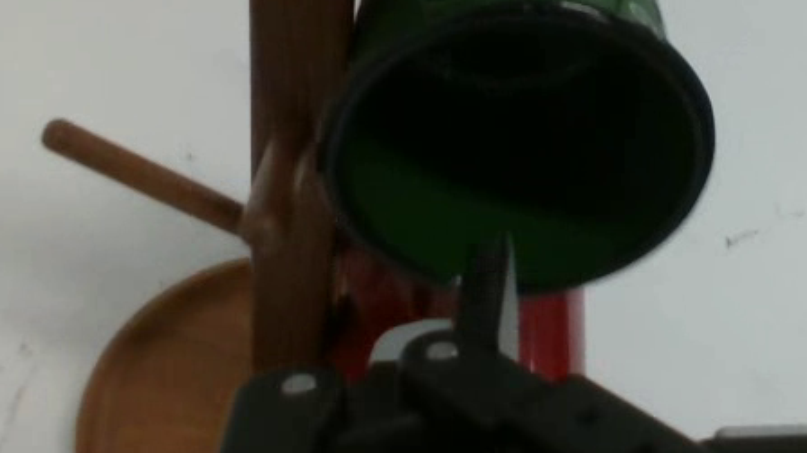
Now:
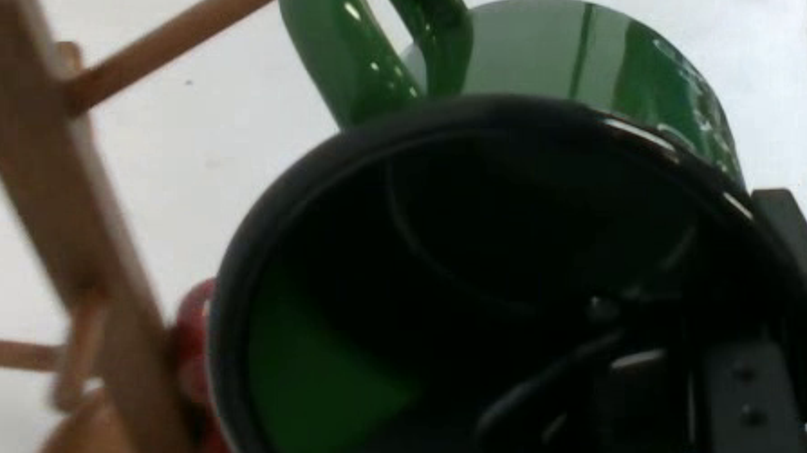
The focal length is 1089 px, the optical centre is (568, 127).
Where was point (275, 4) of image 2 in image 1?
out of view
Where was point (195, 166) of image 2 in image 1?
hidden
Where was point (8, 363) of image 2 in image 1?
[165, 194]
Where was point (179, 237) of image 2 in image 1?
hidden
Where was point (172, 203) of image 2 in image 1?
hidden
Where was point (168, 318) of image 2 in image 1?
hidden
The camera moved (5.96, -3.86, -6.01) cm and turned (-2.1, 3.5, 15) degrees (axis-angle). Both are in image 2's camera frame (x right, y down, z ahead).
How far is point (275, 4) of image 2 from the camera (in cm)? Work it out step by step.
In image 1: out of view, so can't triangulate
Estimated depth: about 68.9 cm
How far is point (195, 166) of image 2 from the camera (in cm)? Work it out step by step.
In image 1: hidden, so can't triangulate
Estimated depth: about 60.2 cm
